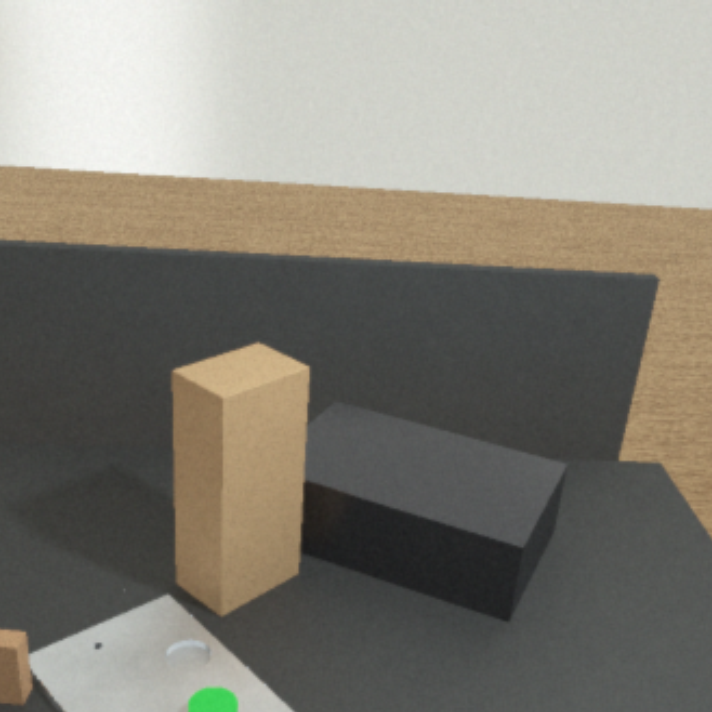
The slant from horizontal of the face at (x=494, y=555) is 90 deg.
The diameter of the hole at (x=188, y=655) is 3.5 cm.
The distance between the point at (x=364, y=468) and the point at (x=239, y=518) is 14.8 cm.
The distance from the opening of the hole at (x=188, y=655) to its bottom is 0.6 cm.
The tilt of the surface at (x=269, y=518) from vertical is 0 deg.
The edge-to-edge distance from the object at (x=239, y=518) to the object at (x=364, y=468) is 0.9 cm.
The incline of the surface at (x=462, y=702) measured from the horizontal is 0 deg.
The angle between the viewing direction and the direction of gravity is 66 deg.
